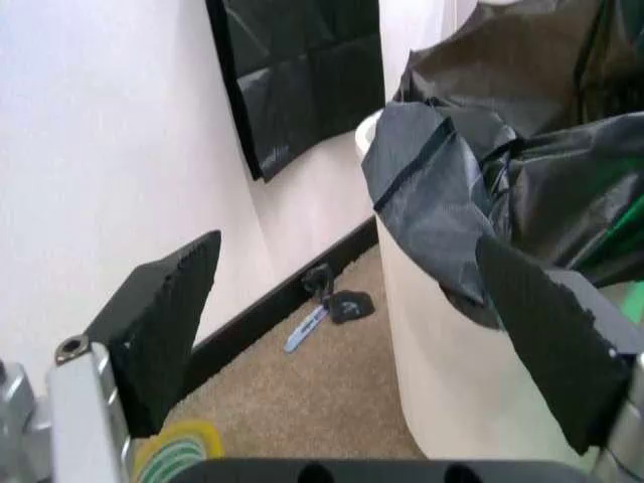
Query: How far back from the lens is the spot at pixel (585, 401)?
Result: 3.0 in.
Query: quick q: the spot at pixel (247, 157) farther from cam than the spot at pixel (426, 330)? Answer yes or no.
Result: Yes.
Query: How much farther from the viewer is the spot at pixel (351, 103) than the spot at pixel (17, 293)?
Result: 9.3 in.
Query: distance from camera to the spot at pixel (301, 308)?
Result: 24.4 in.
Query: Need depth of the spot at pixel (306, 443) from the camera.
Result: 16.3 in.
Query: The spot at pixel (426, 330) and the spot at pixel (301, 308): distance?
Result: 14.3 in.
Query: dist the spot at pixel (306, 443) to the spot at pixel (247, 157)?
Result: 12.2 in.
